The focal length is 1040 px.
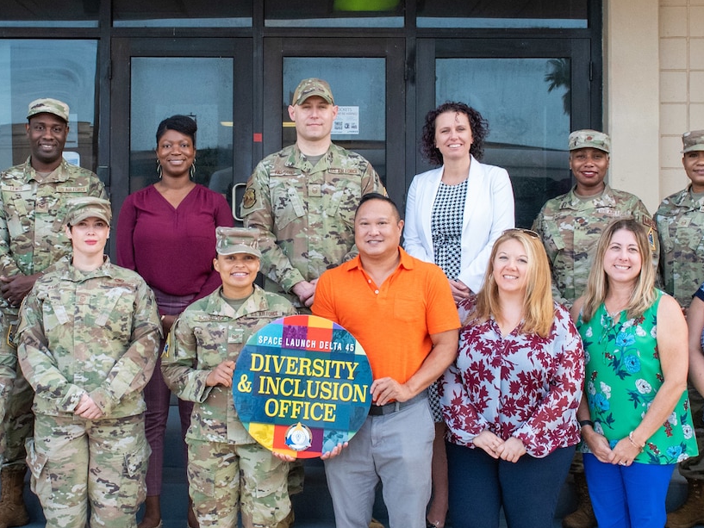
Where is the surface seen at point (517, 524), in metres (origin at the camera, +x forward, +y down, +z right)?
(3.97, 0.95, 0.60)

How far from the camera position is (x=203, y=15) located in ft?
22.0

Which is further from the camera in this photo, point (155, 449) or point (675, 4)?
point (675, 4)

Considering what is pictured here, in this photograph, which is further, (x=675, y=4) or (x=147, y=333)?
(x=675, y=4)

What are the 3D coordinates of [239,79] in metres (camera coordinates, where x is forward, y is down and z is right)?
(6.76, -1.22, -0.75)

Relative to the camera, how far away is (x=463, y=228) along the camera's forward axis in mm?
4327

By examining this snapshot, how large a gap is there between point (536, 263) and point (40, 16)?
4.25 m

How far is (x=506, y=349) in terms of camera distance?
12.7ft

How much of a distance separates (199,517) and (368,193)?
146 cm

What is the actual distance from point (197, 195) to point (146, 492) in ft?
4.26

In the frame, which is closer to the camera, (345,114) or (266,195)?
(266,195)

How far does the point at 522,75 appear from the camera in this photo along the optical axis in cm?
692

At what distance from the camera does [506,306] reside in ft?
12.9

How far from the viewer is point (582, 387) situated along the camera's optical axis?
3.97m

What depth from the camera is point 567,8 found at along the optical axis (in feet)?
22.6

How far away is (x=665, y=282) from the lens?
5048 mm

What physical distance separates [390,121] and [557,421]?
333 cm

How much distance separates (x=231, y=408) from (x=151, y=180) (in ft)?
10.6

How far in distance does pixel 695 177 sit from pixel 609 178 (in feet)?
5.71

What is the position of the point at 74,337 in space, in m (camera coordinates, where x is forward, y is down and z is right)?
(3.84, 0.27, -1.04)

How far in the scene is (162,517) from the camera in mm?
4701
